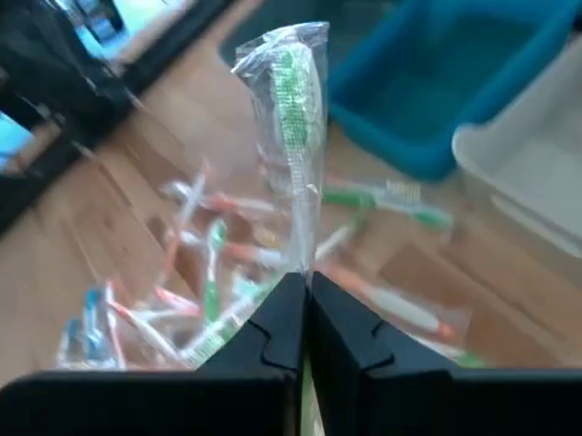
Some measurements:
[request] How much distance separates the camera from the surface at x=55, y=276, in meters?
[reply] 0.477 m
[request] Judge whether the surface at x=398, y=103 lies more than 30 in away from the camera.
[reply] No
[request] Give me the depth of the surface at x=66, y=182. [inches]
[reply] 22.4 in
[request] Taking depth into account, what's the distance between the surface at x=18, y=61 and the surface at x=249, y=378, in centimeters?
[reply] 45.9 cm
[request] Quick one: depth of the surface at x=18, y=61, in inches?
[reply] 14.6 in
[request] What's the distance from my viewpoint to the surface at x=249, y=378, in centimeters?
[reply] 3.4 cm
